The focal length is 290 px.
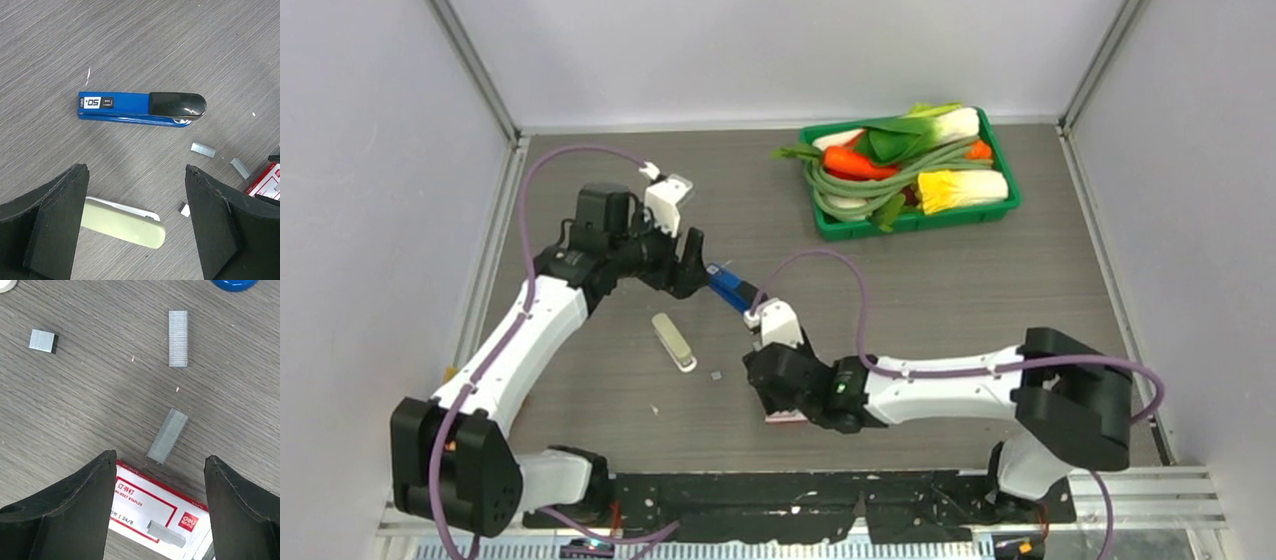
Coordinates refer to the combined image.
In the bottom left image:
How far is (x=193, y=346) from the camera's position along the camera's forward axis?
181 mm

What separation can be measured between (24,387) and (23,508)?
0.129 metres

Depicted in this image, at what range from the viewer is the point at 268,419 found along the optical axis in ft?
0.585

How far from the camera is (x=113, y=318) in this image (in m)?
0.185

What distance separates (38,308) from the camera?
0.620 feet

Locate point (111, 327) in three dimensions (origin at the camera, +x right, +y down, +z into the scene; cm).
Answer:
(-1.8, -5.9, 18.5)

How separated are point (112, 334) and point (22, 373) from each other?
64mm

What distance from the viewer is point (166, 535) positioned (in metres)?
0.176

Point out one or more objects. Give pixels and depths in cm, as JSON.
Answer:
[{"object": "flat red-and-white box", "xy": [156, 507], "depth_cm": 17.6}]

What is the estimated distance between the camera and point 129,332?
184mm

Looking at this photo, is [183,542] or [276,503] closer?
[276,503]

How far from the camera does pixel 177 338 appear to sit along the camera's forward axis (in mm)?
180

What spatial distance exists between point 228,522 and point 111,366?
5.00 inches

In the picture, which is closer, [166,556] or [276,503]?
[276,503]

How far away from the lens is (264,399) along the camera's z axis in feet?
0.584

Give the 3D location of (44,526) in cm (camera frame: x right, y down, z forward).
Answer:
(-2.1, 2.3, 6.3)

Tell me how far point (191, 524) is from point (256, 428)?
0.074 metres
